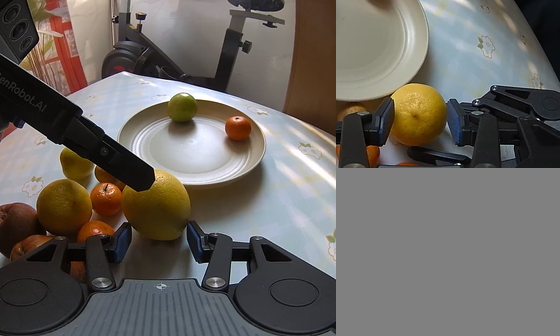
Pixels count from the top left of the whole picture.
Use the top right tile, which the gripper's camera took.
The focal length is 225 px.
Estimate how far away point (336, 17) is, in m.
0.231
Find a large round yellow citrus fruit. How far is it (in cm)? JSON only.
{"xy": [418, 114], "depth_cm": 15.5}
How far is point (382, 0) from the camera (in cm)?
27.9
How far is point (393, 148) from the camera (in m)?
0.199
